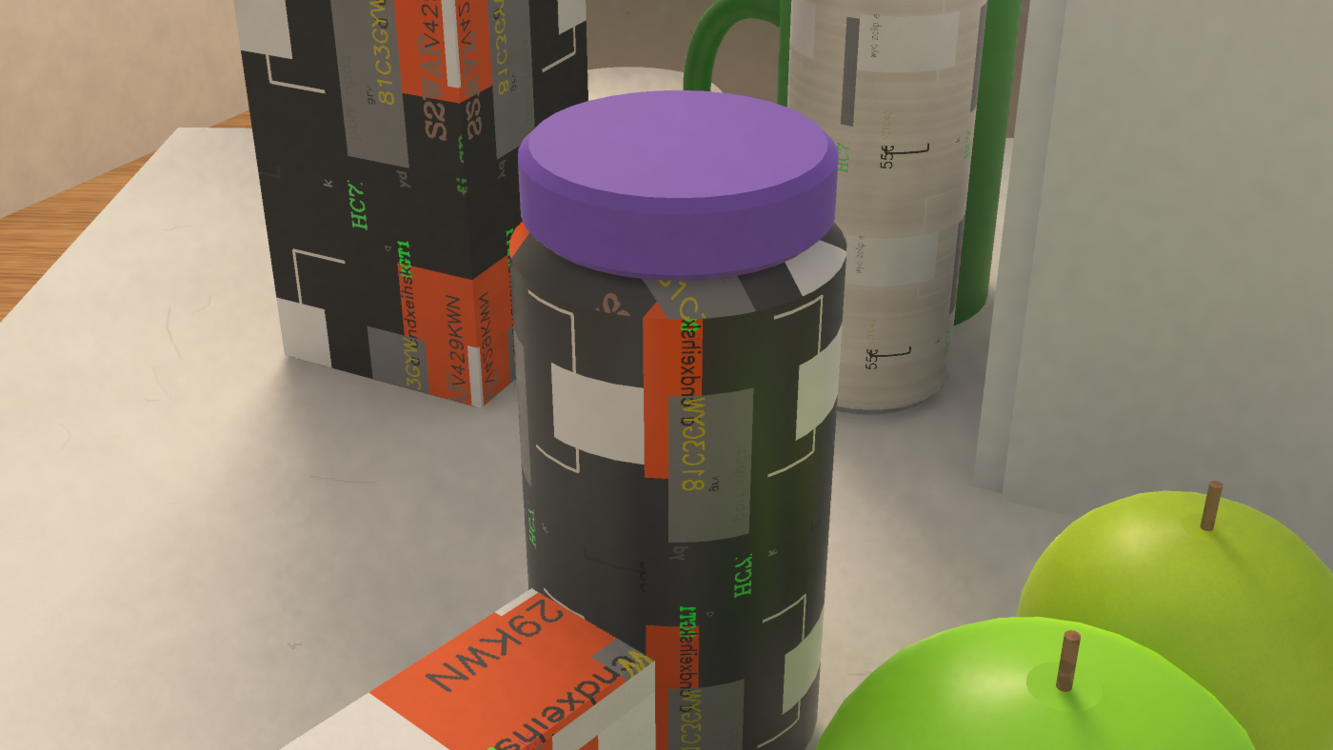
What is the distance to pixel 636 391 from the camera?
0.855ft

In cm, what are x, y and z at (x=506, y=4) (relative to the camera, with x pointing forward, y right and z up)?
(41.8, -4.4, 10.3)

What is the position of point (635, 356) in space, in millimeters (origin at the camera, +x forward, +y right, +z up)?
(257, -5, 3)

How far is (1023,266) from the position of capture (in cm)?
38.4

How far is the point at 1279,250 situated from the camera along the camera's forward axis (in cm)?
35.2

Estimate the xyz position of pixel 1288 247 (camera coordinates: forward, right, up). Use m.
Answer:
(0.351, 0.145, 0.030)

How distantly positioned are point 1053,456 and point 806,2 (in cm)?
13.8

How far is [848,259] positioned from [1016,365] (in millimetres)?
58

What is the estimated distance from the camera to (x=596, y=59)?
81.6cm

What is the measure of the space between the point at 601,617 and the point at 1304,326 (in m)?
0.187

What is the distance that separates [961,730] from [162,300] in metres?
0.371

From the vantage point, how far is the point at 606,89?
60.5 centimetres

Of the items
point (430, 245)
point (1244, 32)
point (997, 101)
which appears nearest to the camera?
point (1244, 32)

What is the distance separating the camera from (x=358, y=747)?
223 mm

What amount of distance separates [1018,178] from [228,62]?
3066mm

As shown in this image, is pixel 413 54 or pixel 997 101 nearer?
pixel 413 54

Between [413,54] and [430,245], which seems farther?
[430,245]

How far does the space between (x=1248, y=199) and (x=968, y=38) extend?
0.294 feet

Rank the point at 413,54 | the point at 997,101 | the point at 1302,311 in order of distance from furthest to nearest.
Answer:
the point at 997,101, the point at 413,54, the point at 1302,311

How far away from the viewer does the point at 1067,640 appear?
23.1 centimetres

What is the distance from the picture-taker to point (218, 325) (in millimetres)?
504

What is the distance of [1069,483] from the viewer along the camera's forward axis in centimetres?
40.3

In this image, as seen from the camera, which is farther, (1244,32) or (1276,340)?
(1276,340)
